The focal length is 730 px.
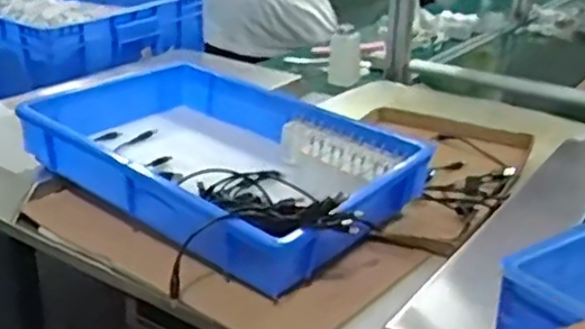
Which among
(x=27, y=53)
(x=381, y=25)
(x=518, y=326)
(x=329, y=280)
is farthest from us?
(x=381, y=25)

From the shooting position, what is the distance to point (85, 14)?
1.506 meters

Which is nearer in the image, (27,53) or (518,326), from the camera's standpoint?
(518,326)

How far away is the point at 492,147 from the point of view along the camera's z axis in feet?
3.411

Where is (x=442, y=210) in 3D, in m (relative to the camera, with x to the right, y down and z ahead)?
(0.179, 0.055, 0.864)

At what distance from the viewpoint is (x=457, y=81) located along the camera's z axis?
1.451 meters

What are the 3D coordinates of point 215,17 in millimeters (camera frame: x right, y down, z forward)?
(-186, -354, 1742)

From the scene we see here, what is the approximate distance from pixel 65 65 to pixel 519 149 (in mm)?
783

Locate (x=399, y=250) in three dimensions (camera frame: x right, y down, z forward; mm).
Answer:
(118, 95, 802)

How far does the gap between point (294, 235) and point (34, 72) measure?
2.737 feet

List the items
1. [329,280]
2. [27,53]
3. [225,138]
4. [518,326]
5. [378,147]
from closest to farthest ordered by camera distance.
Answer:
[518,326] < [329,280] < [378,147] < [225,138] < [27,53]

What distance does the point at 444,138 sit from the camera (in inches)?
42.41

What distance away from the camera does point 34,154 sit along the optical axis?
88.5 cm

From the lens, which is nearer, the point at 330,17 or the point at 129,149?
the point at 129,149

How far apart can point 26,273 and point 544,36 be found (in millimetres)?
1489

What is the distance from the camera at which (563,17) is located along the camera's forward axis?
6.685ft

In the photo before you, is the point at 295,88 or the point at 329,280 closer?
the point at 329,280

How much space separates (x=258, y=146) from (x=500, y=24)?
4.000ft

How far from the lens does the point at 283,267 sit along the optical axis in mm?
706

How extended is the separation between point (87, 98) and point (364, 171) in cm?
43.5

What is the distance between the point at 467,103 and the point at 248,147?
1.592 feet

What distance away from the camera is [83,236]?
2.619 ft

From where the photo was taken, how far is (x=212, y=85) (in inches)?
40.95
